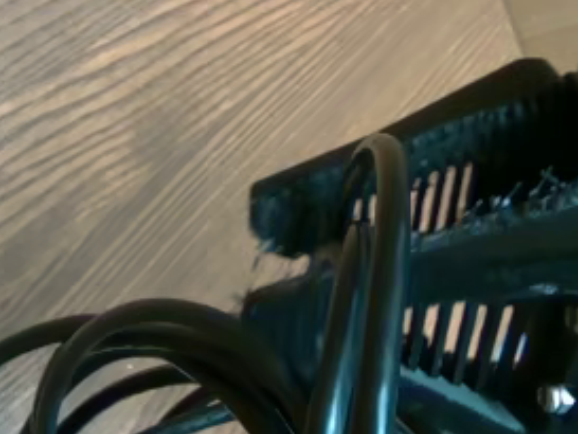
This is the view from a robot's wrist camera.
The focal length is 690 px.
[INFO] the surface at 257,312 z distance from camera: 0.132m
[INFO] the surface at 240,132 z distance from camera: 0.447m
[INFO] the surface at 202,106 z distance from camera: 0.426m
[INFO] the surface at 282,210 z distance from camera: 0.163m
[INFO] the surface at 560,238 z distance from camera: 0.116m
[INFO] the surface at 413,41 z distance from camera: 0.619m
